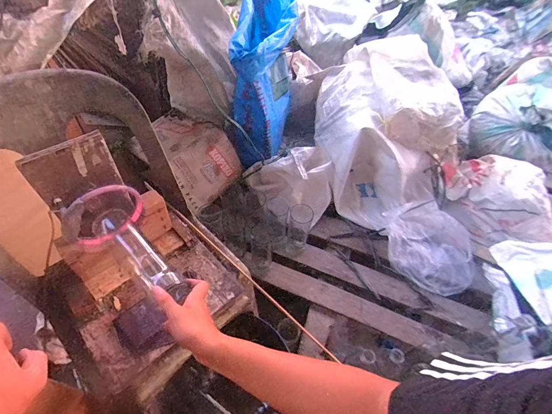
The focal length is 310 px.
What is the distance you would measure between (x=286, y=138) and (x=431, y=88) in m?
0.611

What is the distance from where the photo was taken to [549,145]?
4.147 feet

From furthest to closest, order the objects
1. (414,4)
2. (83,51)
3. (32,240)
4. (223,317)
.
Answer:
1. (414,4)
2. (83,51)
3. (32,240)
4. (223,317)

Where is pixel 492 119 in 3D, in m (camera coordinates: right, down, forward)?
(0.934, -0.377, 1.380)

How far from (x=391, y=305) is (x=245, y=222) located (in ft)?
1.783

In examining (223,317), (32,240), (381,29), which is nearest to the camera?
(223,317)

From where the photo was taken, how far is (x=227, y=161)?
1.130m

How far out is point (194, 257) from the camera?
71.1cm

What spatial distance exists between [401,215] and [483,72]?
1.370m

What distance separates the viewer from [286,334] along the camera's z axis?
91.5 centimetres

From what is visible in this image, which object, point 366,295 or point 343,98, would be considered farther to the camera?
point 343,98

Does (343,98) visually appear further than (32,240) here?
Yes

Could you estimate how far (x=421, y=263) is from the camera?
1050 millimetres

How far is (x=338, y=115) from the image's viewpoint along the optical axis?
3.959 ft

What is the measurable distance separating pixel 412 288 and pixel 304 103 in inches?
35.69

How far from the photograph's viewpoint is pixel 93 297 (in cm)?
62.8

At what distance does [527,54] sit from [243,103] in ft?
6.011

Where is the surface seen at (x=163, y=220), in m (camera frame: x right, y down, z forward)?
(-0.255, 0.030, 0.698)

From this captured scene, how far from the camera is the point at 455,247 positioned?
1086 mm

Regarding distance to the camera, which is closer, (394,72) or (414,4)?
(394,72)

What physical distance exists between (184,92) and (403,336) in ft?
3.756

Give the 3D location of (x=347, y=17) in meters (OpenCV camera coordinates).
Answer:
(0.417, -1.106, 1.843)

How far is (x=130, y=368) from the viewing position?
56.4 cm
